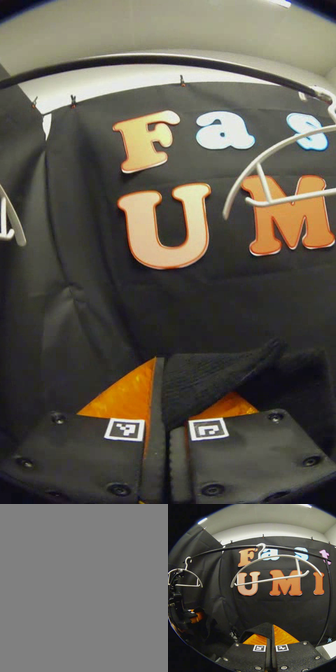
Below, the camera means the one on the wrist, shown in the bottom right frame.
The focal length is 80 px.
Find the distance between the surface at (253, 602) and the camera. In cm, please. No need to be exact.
92 cm
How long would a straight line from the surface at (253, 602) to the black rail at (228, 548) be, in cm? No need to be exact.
76 cm
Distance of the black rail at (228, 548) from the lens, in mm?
292 mm
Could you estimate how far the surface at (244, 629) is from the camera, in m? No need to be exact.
0.97 m
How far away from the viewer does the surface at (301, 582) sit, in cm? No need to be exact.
71 cm
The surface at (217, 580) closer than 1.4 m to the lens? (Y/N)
Y
